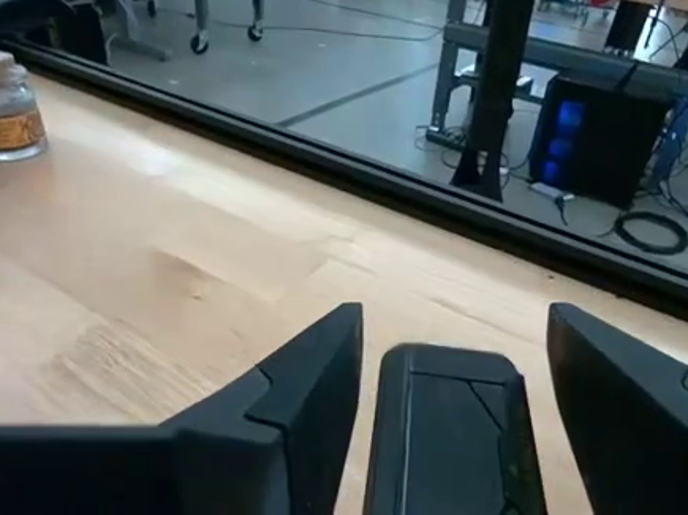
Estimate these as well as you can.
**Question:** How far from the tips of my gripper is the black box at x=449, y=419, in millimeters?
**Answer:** 20

